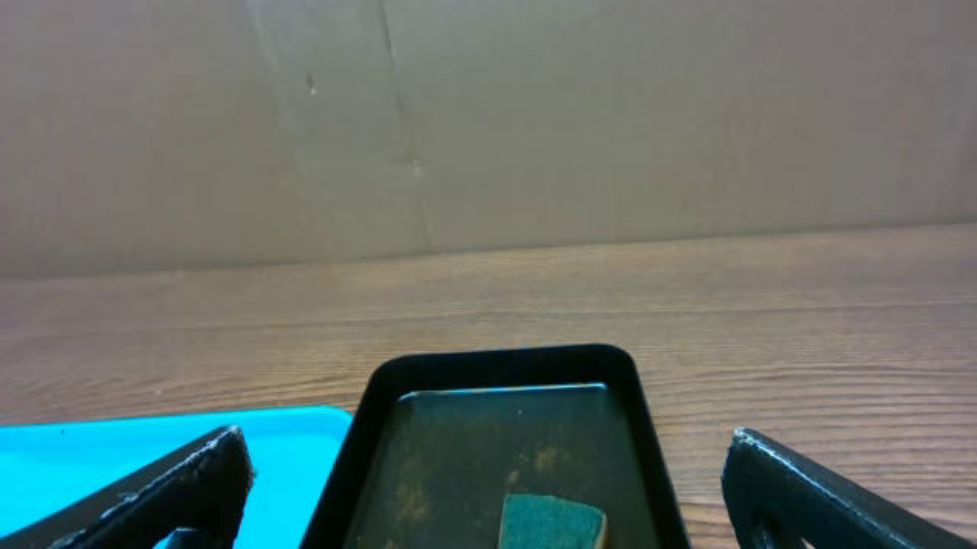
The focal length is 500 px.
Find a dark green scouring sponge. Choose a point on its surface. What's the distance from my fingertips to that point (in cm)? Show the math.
Where the fingertips would meet: pixel (483, 454), depth ≈ 9.5 cm
Dark green scouring sponge: pixel (547, 523), depth ≈ 24.8 cm
Forward = object depth - fingertip depth = 24.8 - 9.5 = 15.3 cm
Right of the fingertips ≈ 3.2 cm
Down from the fingertips ≈ 9.2 cm
Distance = √(forward² + right² + down²) = √(15.3² + 3.2² + 9.2²) = 18.1 cm
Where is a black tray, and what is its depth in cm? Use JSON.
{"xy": [483, 426], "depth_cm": 35.3}
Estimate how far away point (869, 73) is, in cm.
49.9
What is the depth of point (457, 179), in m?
0.605
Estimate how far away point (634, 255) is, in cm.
58.7
